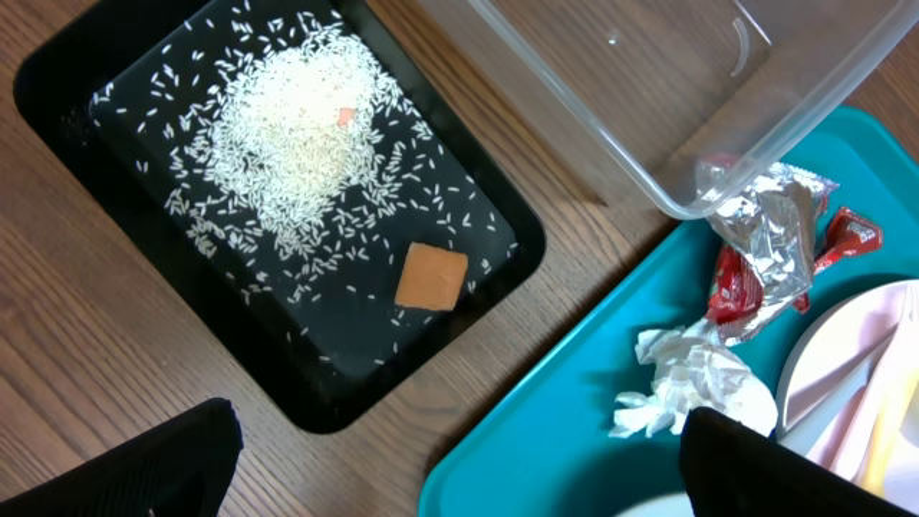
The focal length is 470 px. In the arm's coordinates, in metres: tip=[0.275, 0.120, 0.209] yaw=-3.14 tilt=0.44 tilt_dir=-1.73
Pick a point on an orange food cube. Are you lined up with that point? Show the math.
Orange food cube: at (435, 266)
Spot straight below the gripper: (435, 306)
Offset right in the image ~ 0.000 m
Offset up in the image ~ 0.025 m
Image right, in the arm's axes = (cos(yaw), sin(yaw)) = (cos(-3.14), sin(-3.14)) = (-1.000, -0.002)
Image up, in the arm's axes = (-sin(yaw), cos(yaw)) = (0.002, -1.000)
Move = offset right * image right + offset up * image up = 0.000 * (-1.000, -0.002) + 0.025 * (0.002, -1.000) = (0.000, -0.025) m
Goal = tip + move = (0.275, 0.120) + (0.000, -0.025) = (0.275, 0.095) m
Length of the move = sqrt(0.000**2 + (-0.025)**2) = 0.025 m
Lined up (within 0.02 m)? 0.025 >= 0.02, so no
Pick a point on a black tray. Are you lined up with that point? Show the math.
Black tray: at (122, 28)
Spot straight below the gripper: (435, 306)
Offset right in the image ~ -0.185 m
Offset up in the image ~ 0.163 m
Image right, in the arm's axes = (cos(yaw), sin(yaw)) = (cos(-3.14), sin(-3.14)) = (-1.000, -0.002)
Image up, in the arm's axes = (-sin(yaw), cos(yaw)) = (0.002, -1.000)
Move = offset right * image right + offset up * image up = -0.185 * (-1.000, -0.002) + 0.163 * (0.002, -1.000) = (0.185, -0.163) m
Goal = tip + move = (0.275, 0.120) + (0.185, -0.163) = (0.460, -0.043) m
Length of the move = sqrt(0.185**2 + (-0.163)**2) = 0.247 m
Lined up (within 0.02 m)? 0.247 >= 0.02, so no
